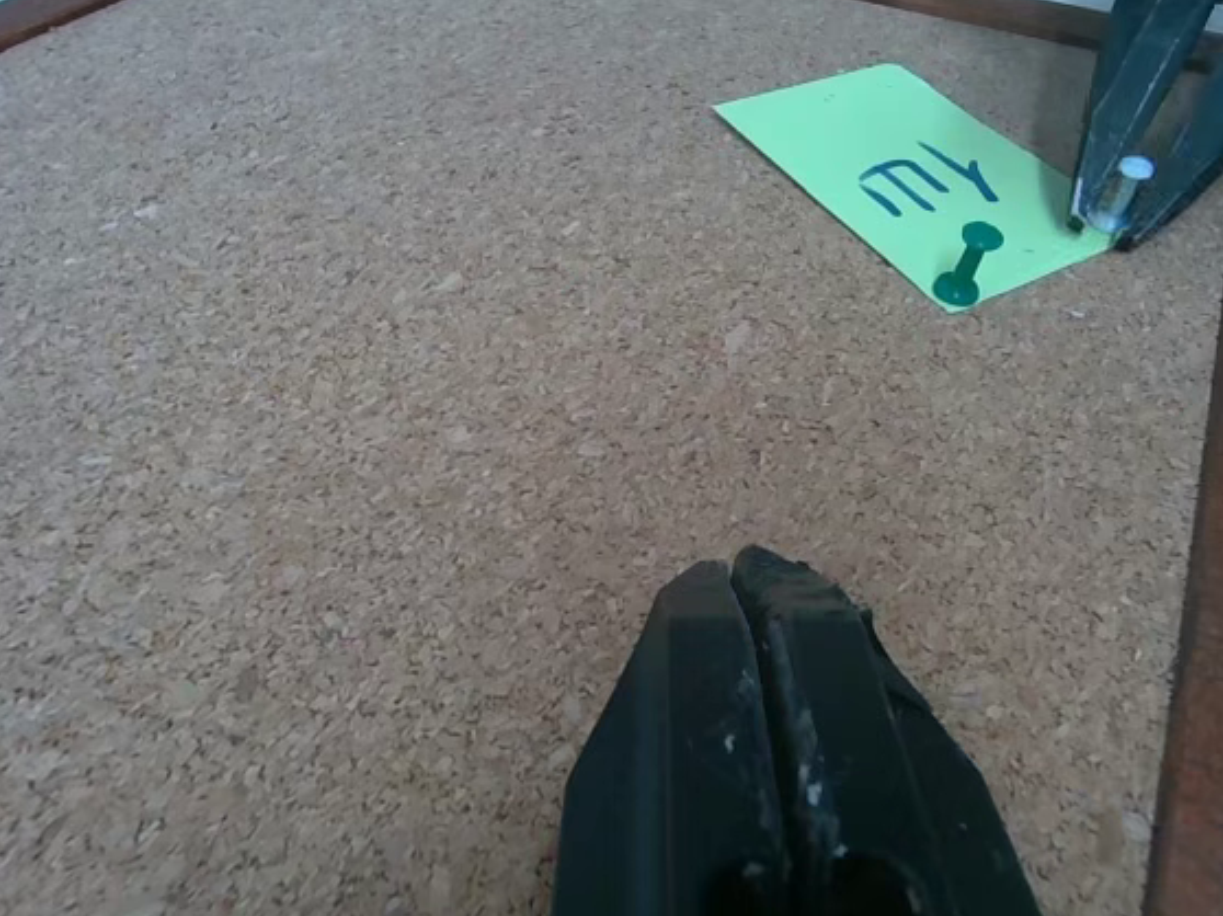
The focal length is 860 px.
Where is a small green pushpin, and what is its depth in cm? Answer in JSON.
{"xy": [956, 288], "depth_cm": 14.6}
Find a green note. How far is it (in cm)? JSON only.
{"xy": [893, 158], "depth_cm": 17.2}
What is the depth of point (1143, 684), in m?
0.101
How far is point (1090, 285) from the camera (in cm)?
14.8
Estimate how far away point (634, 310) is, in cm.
14.0
